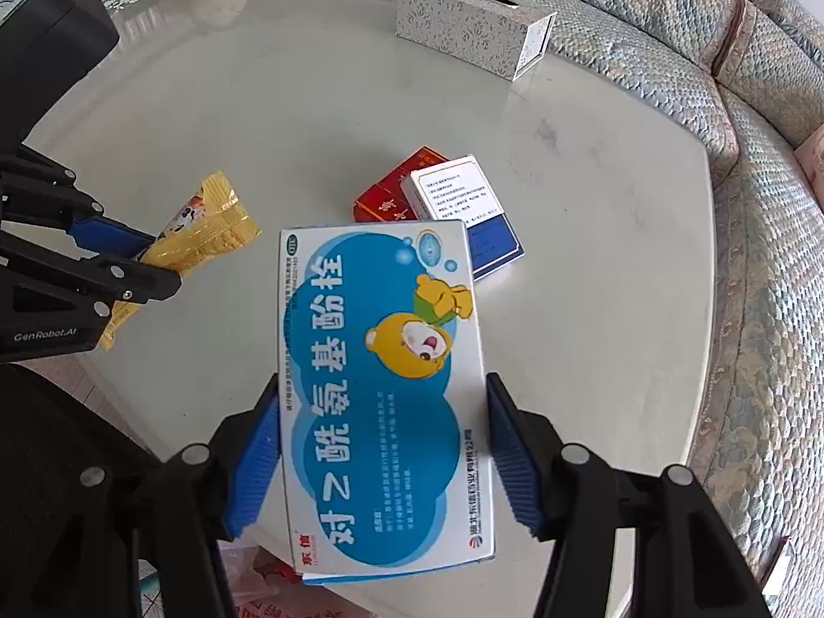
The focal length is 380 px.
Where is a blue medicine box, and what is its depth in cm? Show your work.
Position in the image: (381, 392)
Endpoints: (279, 409), (485, 392)
Apparent span = √((485 − 279)² + (409 − 392)²) = 207 px
True span ≈ 5.9 cm
Depth = focal length × true span ÷ apparent span = 380 × 5.9 ÷ 207 = 10.8 cm
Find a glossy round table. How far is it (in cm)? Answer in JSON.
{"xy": [603, 275], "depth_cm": 28.6}
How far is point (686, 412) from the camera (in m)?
0.230
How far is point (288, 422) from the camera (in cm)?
9.9
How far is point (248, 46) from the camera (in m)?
0.444
